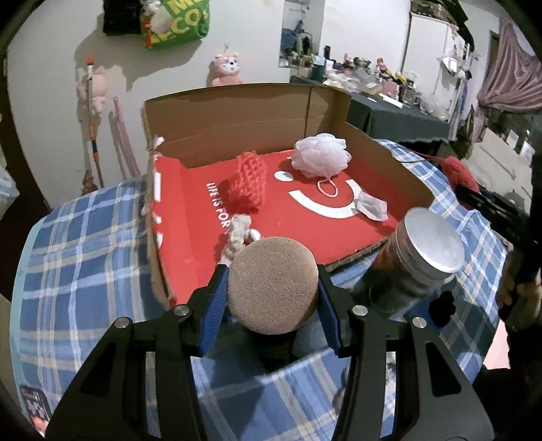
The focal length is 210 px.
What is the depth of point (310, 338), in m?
0.169
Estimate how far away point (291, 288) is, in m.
0.100
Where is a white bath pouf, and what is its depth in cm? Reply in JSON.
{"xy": [320, 154], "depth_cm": 30.1}
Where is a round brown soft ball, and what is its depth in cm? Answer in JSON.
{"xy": [273, 287], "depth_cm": 10.1}
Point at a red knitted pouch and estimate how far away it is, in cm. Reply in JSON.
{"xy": [249, 183], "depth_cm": 25.0}
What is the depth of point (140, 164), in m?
1.077
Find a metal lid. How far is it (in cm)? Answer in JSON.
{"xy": [420, 251], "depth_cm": 9.7}
